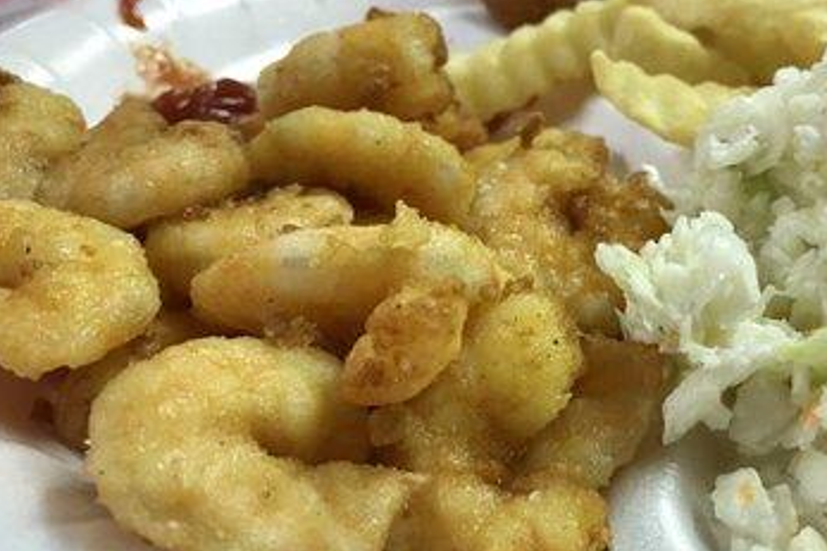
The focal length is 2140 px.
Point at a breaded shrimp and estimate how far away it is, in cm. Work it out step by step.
Pixel: (244, 463)
Endpoints: (96, 399), (389, 525)
Apparent size = sqrt((389 - 96)^2 + (525 - 399)^2) = 319 px
Actual size: about 4.7 cm
Distance from the camera = focal length * actual size / apparent size = 2140 * 4.7 / 319 = 31.5 cm
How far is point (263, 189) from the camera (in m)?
0.379
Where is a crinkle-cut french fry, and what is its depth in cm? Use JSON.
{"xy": [594, 20], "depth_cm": 45.4}
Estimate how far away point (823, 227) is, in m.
0.381
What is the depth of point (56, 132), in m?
0.386
